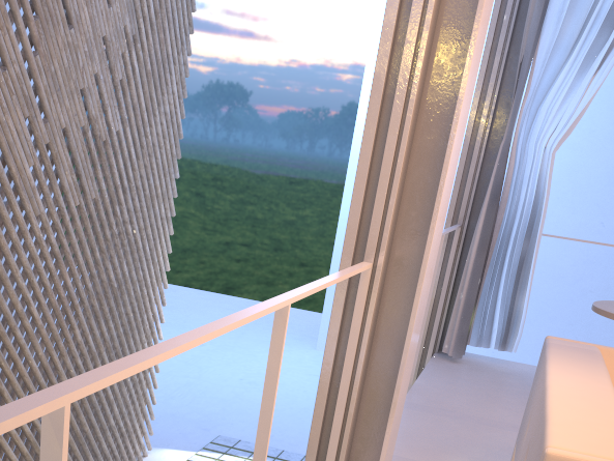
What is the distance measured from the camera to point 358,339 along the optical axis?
1.67 meters

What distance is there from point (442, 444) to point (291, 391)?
5.90 meters

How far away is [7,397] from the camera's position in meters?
3.46

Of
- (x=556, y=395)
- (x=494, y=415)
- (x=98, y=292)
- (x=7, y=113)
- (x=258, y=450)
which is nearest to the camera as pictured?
(x=258, y=450)

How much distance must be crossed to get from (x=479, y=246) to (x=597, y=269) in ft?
21.1

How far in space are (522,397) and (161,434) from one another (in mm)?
3829

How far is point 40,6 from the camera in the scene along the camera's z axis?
3531 millimetres

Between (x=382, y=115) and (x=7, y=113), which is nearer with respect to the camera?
(x=382, y=115)

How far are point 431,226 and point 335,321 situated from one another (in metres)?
0.24

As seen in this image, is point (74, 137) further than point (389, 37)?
Yes

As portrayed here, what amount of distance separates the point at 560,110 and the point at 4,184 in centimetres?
202

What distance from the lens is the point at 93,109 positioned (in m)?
4.13

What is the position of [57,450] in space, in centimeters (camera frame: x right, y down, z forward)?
(-17, 14, 56)

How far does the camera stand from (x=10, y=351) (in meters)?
3.47

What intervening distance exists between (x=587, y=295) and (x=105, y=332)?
6188 millimetres

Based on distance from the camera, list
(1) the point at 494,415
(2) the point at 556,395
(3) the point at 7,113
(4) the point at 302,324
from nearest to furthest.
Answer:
1. (2) the point at 556,395
2. (1) the point at 494,415
3. (3) the point at 7,113
4. (4) the point at 302,324

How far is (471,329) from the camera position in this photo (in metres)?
3.42

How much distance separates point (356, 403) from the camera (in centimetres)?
169

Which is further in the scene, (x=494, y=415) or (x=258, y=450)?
(x=494, y=415)

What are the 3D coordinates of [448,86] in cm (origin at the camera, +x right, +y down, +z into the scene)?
(24, -23, 168)

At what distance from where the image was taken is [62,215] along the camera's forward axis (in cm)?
392

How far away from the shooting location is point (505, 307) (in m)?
3.42

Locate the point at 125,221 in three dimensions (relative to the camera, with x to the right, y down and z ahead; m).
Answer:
(-0.97, -0.05, 4.76)
